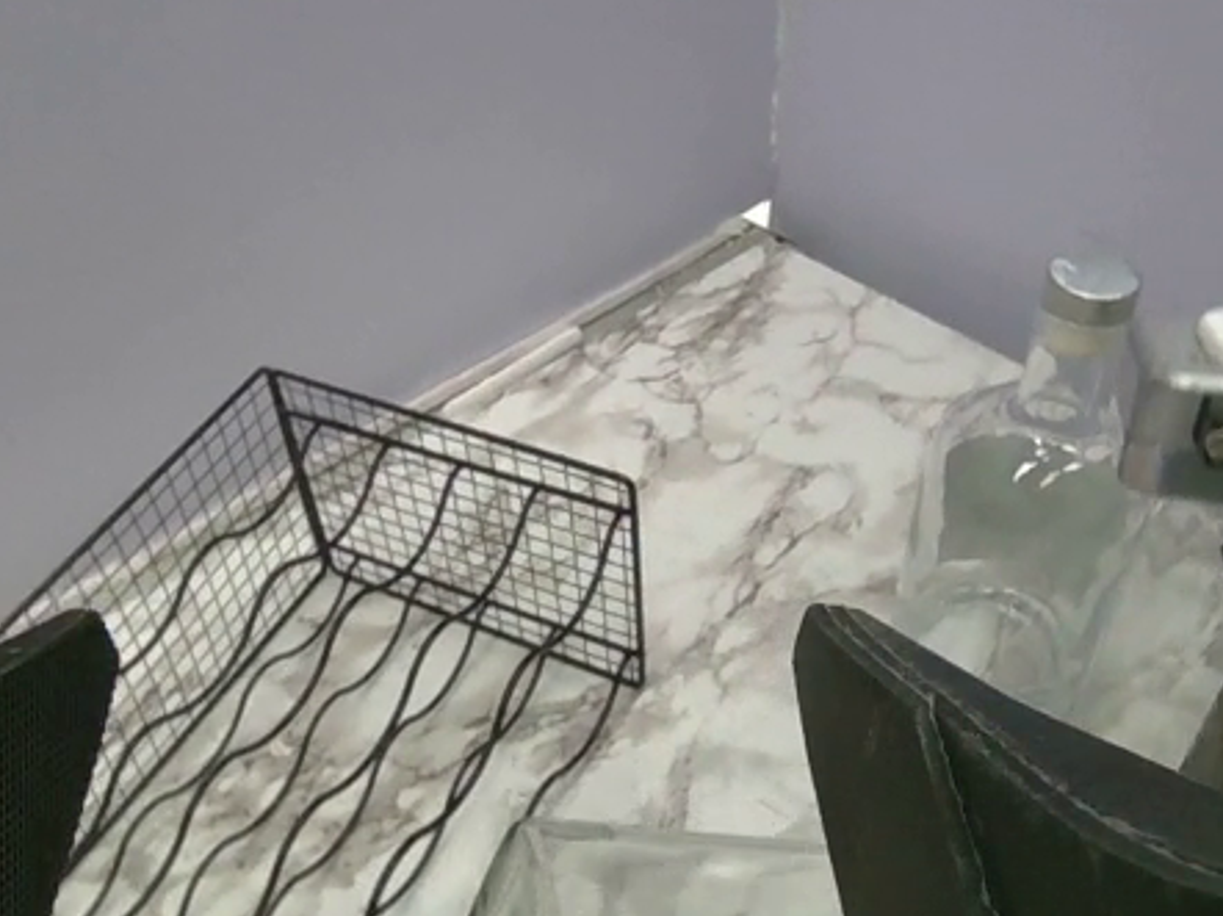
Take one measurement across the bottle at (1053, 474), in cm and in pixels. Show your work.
Real span ≈ 9.1 cm
Edge pixels: (936, 431), (1148, 510)
Apparent span = sqrt((1148 - 936)^2 + (510 - 431)^2) = 226 px
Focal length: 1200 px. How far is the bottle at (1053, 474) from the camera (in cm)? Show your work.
Depth = focal length * real span / apparent span = 1200 * 9.1 / 226 = 48.3 cm
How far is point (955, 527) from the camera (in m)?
0.520
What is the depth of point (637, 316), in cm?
83.6
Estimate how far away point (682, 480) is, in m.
0.714
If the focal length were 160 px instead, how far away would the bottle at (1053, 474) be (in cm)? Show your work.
Depth = focal length * real span / apparent span = 160 * 9.1 / 226 = 6.4 cm
